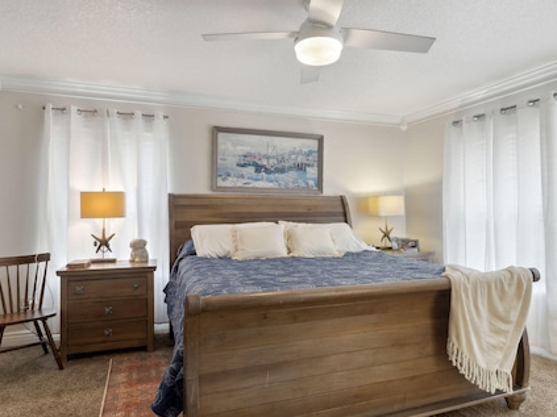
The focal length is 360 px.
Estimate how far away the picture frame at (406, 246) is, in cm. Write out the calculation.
Edges: (391, 244), (419, 246)
Physical size: about 32.2 cm
Size in pixels = sqrt((419 - 391)^2 + (246 - 244)^2) = 28 px
Depth = focal length * physical size / size in pixels = 360 * 32.2 / 28 = 414.0 cm
